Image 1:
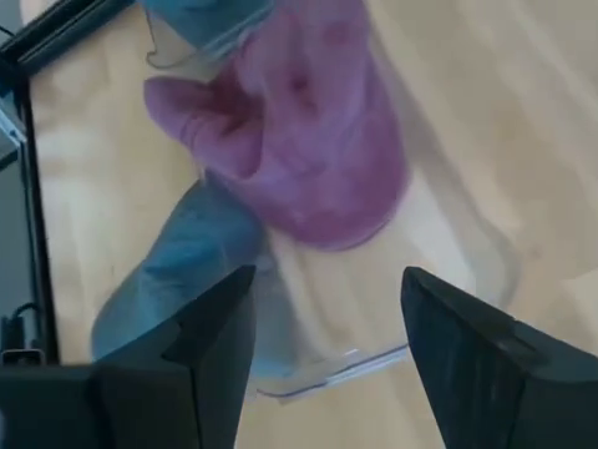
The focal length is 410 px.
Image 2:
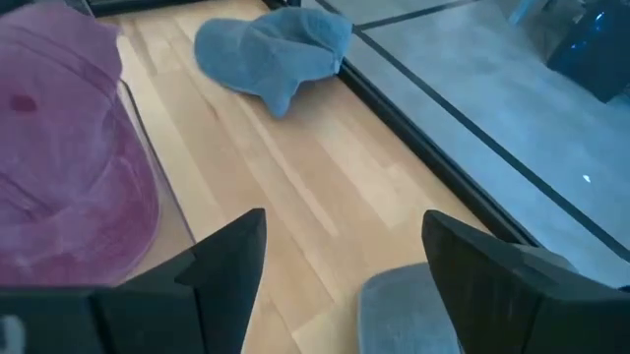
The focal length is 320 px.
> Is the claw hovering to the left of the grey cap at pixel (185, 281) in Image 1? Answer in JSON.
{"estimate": false}
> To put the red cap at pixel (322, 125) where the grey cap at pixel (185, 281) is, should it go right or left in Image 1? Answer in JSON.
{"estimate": "left"}
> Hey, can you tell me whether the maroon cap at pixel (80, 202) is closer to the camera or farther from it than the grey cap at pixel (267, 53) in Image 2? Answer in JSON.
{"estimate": "closer"}
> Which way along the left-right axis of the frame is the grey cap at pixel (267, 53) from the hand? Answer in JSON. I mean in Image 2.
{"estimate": "left"}
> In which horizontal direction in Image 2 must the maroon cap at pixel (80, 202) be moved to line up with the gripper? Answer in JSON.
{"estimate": "right"}
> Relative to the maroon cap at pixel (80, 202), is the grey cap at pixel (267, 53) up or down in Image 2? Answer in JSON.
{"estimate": "up"}
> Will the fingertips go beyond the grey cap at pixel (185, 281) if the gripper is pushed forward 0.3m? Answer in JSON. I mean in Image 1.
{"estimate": true}
